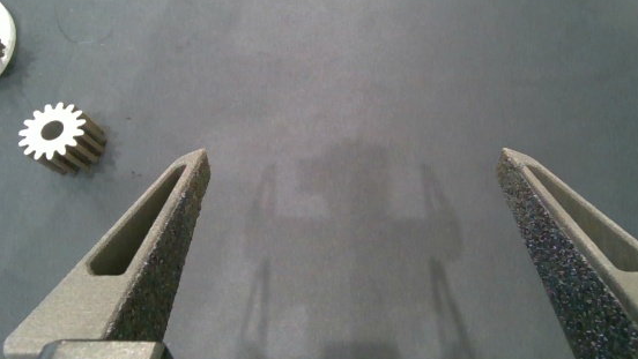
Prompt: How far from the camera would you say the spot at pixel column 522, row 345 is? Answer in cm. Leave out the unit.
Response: 20.4

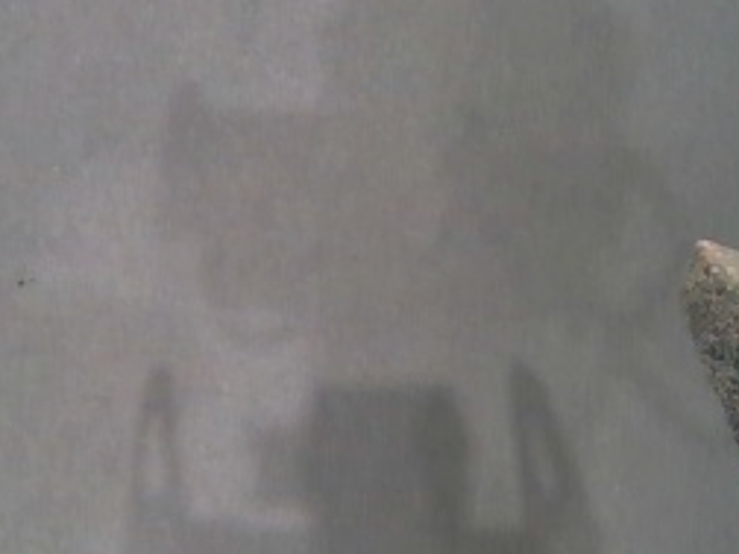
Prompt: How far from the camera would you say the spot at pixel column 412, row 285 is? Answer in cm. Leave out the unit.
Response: 27.4

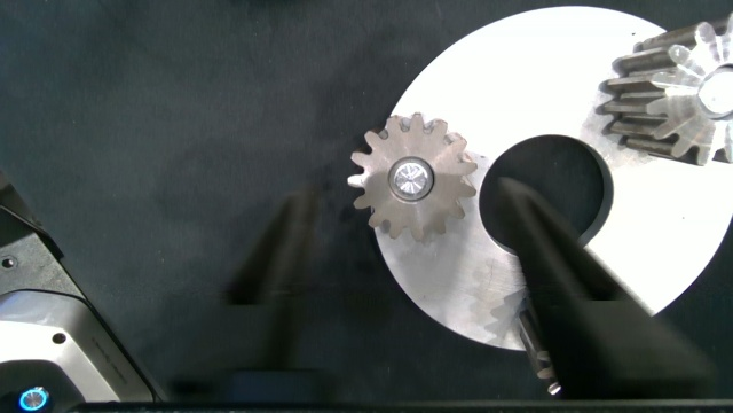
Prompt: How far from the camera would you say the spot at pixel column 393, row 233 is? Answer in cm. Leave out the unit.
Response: 13.8

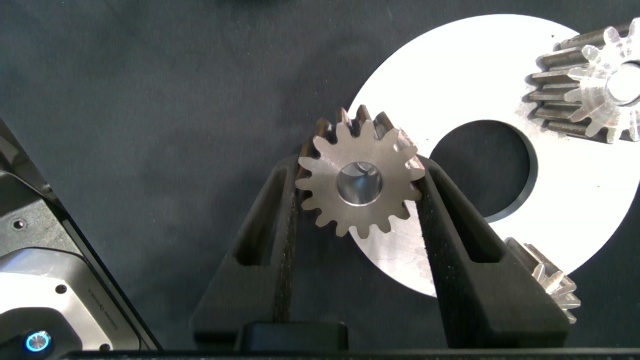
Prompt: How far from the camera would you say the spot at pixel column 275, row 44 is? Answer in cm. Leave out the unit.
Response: 15.3

